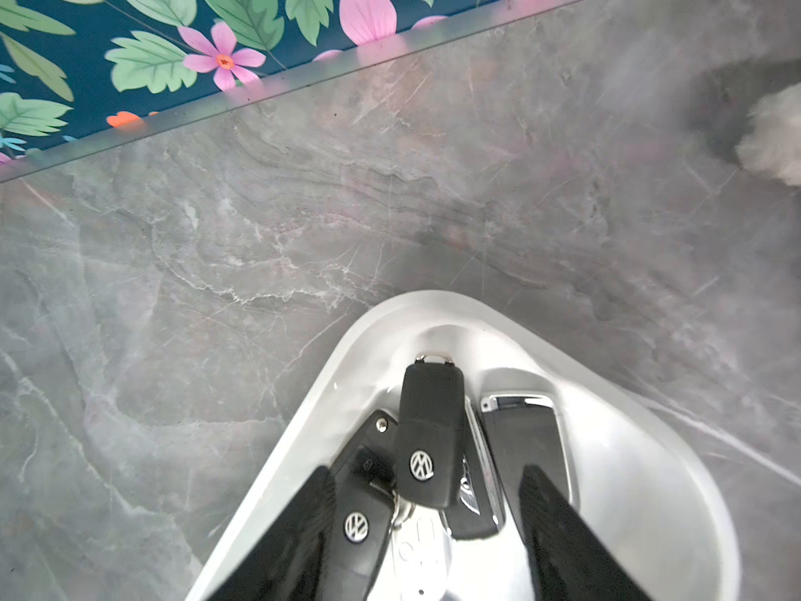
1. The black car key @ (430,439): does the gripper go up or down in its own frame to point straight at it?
Move down.
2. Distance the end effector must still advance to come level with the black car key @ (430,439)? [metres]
Around 0.06 m forward.
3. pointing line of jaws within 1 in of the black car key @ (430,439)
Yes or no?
no
